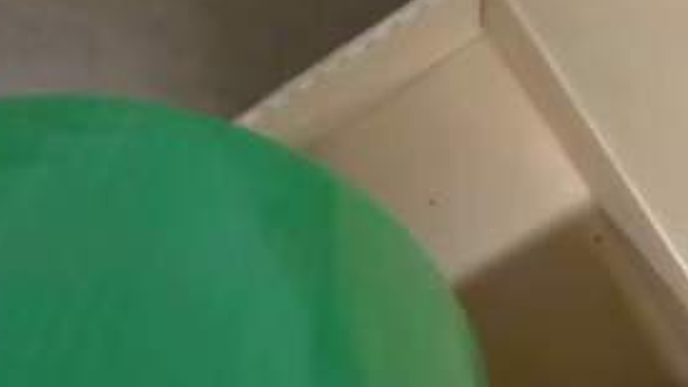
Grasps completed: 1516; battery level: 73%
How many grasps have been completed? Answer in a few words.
1516 grasps
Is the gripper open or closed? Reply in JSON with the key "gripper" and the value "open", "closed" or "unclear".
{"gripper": "unclear"}
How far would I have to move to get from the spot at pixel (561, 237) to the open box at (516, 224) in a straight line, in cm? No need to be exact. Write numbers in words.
two centimetres
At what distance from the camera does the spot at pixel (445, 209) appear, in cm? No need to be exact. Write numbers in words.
thirty-six centimetres
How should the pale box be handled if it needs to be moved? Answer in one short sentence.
Hold it gently by its sides so the thin walls don't bend.
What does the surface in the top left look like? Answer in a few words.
A plain, dull grey-brown surface
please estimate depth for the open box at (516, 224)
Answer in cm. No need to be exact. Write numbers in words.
thirty-five centimetres
